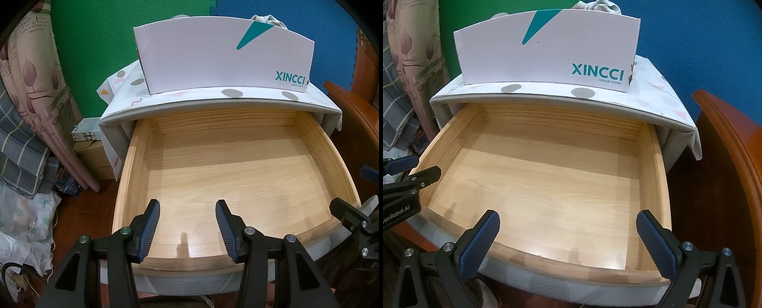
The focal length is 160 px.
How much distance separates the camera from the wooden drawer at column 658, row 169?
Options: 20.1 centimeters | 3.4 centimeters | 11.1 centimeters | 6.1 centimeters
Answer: 20.1 centimeters
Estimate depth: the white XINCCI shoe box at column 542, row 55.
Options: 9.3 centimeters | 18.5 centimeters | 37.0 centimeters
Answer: 18.5 centimeters
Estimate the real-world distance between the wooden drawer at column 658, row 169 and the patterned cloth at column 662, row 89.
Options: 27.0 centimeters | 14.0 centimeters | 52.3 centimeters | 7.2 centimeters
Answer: 14.0 centimeters
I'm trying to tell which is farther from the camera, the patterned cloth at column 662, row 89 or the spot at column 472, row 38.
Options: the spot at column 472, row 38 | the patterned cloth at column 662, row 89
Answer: the patterned cloth at column 662, row 89
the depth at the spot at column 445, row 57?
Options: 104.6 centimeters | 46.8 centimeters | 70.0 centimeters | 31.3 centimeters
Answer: 46.8 centimeters
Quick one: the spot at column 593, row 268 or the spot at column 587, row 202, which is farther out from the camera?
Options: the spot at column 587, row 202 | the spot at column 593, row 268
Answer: the spot at column 587, row 202
